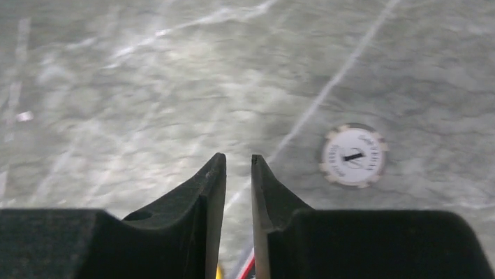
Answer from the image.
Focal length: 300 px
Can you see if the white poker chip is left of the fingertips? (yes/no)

No.

